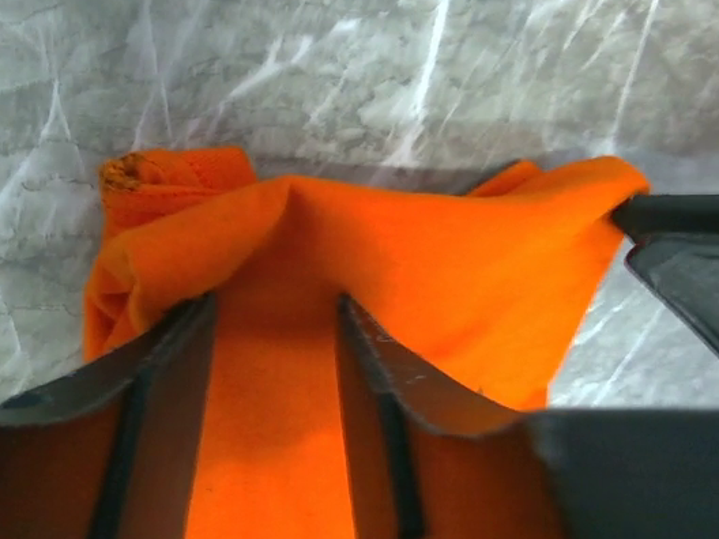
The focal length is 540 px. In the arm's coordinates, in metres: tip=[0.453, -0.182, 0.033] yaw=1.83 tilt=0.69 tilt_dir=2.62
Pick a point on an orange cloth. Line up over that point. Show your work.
Orange cloth: at (482, 279)
Going straight down, the gripper lands at: (273, 304)
Gap right in the picture ≈ 0.071 m
Gap up in the picture ≈ -0.005 m (measured in the arm's xy plane; from this camera angle, the point appears above the landing spot)
Picture right, in the arm's axes = (cos(yaw), sin(yaw)) = (cos(1.83), sin(1.83)) = (-0.256, 0.967)
Picture up, in the arm's axes = (-sin(yaw), cos(yaw)) = (-0.967, -0.256)
Move = gap right × picture right + gap up × picture up = 0.071 × (-0.256, 0.967) + (-0.005) × (-0.967, -0.256) = (-0.013, 0.070) m
Target = tip + move = (0.453, -0.182) + (-0.013, 0.070) = (0.440, -0.112) m
Length of the move = √((-0.013)² + 0.070²) = 0.071 m
Lined up before the move (within 0.02 m)? 0.071 ≥ 0.02, so no
